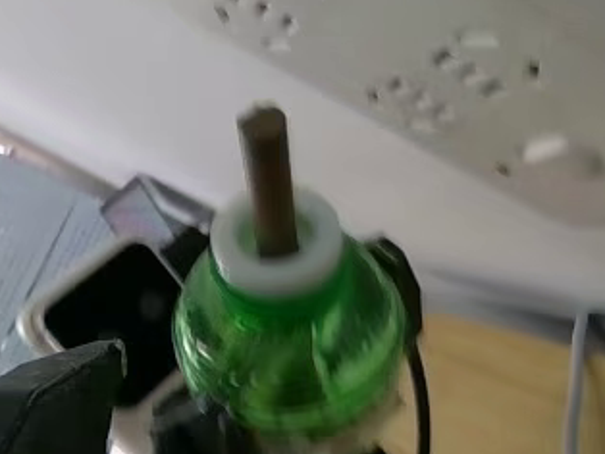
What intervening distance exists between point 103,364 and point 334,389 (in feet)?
0.140

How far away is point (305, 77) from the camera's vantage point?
20.1cm

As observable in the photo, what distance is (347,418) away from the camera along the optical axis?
130 mm

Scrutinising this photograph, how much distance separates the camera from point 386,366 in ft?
0.426

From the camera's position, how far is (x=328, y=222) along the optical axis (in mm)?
121

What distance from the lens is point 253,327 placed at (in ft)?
0.399

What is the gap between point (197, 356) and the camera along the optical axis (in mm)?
133

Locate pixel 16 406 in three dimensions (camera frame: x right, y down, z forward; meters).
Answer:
(-0.028, 0.018, 0.074)

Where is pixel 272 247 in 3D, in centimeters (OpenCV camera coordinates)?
(-0.4, 0.3, 11.5)

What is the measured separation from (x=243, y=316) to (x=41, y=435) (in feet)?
0.161

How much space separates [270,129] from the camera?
0.338ft

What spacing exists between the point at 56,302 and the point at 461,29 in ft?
0.463

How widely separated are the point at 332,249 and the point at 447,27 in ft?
0.183

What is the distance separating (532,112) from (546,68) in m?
0.020

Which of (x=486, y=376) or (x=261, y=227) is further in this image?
(x=486, y=376)

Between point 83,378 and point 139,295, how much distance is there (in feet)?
0.469

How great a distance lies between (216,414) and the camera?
0.136m

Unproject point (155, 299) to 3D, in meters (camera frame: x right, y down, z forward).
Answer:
(-0.045, 0.023, 0.234)

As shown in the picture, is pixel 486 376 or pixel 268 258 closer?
pixel 268 258

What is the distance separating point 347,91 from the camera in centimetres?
19.8
